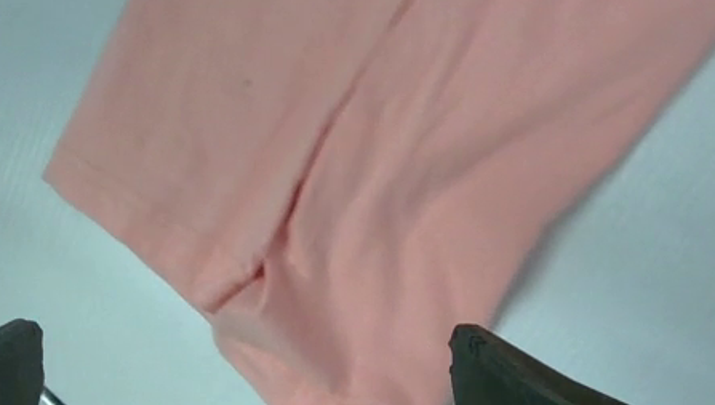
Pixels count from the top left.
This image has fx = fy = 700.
Quick one: depth of pixel 624,141? [metres] No need to be exact. Leave out the unit. 0.25
Quick one: depth of pixel 120,167? [metres] No need to be exact. Leave out the unit. 0.33
Quick one: depth of pixel 183,362? [metres] No need to be exact. Leave out the unit. 0.32
Quick one: depth of pixel 66,223? [metres] No need to be exact. Leave out the unit. 0.34
Quick one: depth of pixel 210,45? [metres] No need to be exact. Leave out the unit. 0.31
Quick one: depth of pixel 53,288? [metres] No need to be exact. Leave out the unit. 0.35
What is the depth value of pixel 571,309? [metres] No need to be exact. Leave out the unit. 0.26
